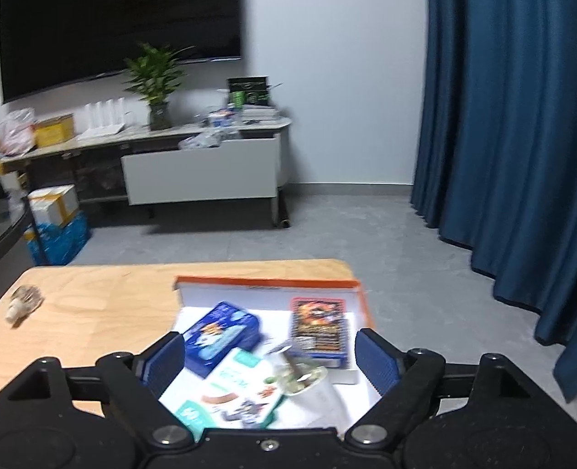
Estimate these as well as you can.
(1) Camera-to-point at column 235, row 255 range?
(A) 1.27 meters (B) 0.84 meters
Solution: A
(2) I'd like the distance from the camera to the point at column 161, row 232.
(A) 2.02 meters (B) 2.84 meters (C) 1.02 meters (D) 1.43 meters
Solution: D
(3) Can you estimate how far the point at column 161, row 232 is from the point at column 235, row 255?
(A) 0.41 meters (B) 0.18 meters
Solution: A
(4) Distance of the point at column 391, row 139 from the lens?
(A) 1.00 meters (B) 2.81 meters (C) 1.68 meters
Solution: C
